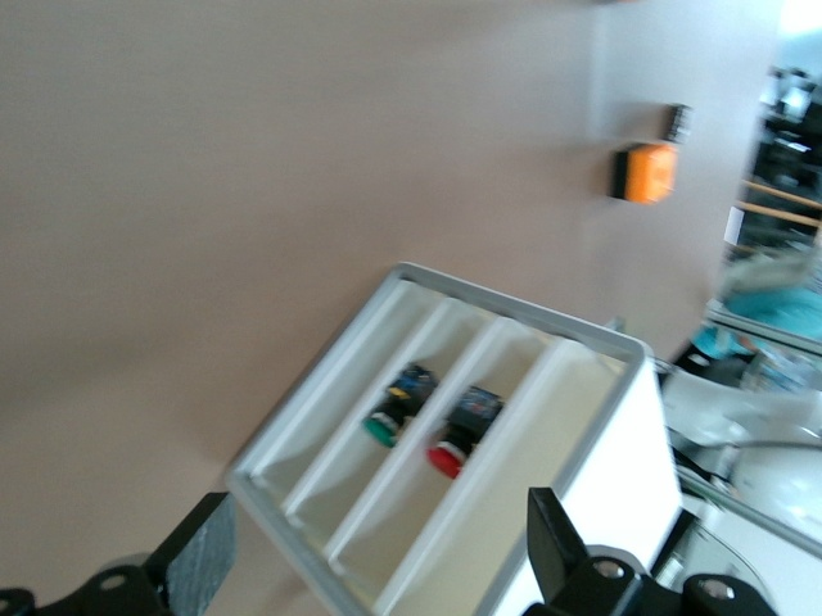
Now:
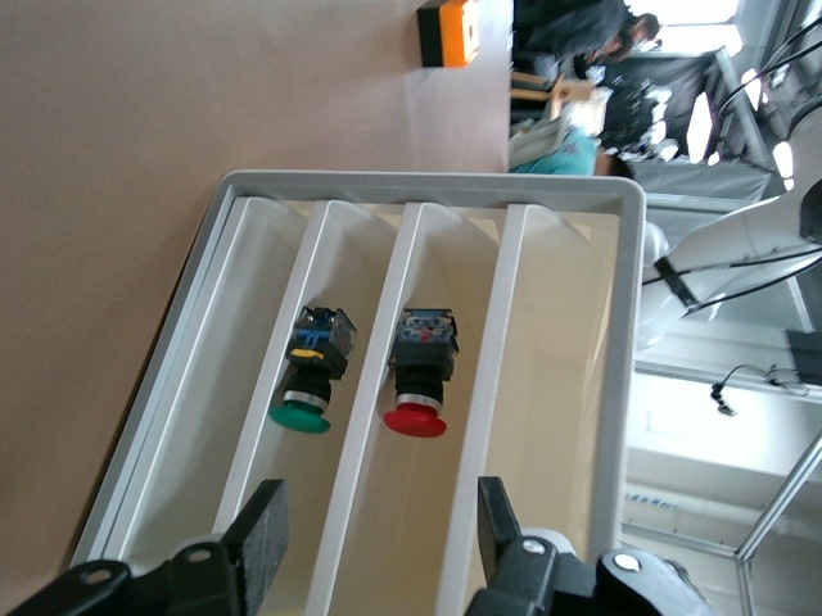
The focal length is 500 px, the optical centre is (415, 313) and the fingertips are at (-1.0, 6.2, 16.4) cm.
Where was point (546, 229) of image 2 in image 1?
[584, 360]
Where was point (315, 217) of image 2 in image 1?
[440, 306]
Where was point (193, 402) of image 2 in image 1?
[331, 397]
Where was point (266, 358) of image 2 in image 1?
[370, 386]
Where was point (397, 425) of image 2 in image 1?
[432, 460]
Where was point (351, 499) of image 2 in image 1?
[378, 491]
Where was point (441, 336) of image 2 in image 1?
[483, 412]
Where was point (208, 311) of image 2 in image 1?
[355, 345]
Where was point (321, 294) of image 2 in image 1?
[429, 357]
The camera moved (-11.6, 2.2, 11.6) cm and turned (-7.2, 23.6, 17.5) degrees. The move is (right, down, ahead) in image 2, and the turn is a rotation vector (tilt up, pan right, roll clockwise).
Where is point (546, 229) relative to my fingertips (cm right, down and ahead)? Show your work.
Same point in image 1: (584, 360)
Lens distortion: small
Without the rotation = (584, 360) rotated by (7.2, -23.6, -17.5) degrees = (371, 277)
Shift in x = 371 - 546 = -175 px
Pixels from centre = 371 - 415 = -44 px
Depth = (focal length * move right - pixels from centre * move ahead) / shift = (500 * (-11.6) - (-44) * 11.6) / (-175) = (-5800 - (-510.4)) / (-175) = -5289.6 / (-175) = 30.2 cm
Right of the camera = (x - centre x) * depth / focal length = (546 - 415) * 30.2 / 500 = 7.9 cm
Down from the camera = (y - centre y) * depth / focal length = (229 - 313) * 30.2 / 500 = -5.1 cm
From the fingertips = (right, down, depth) - fingertips = (7.9, -5.1, 30.2) - (-1.0, 6.2, 16.4) = (8.9, -11.3, 13.8) cm
If I closed now, would that point be between the fingertips? no
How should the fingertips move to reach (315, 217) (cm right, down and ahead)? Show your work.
Same point in image 1: (440, 306)
Lens distortion: small
Without the rotation = (440, 306) rotated by (7.2, -23.6, -17.5) degrees = (214, 266)
Shift in x = 214 - 315 = -101 px
Pixels from centre = 214 - 415 = -201 px
Depth = (focal length * move right - pixels from centre * move ahead) / shift = (500 * (-11.6) - (-201) * 11.6) / (-101) = (-5800 - (-2331.6)) / (-101) = -3468.4 / (-101) = 34.3 cm
Right of the camera = (x - centre x) * depth / focal length = (315 - 415) * 34.3 / 500 = -6.9 cm
Down from the camera = (y - centre y) * depth / focal length = (217 - 313) * 34.3 / 500 = -6.6 cm
From the fingertips = (right, down, depth) - fingertips = (-6.9, -6.6, 34.3) - (-1.0, 6.2, 16.4) = (-5.9, -12.8, 17.9) cm
If I closed now, would that point be between the fingertips? no
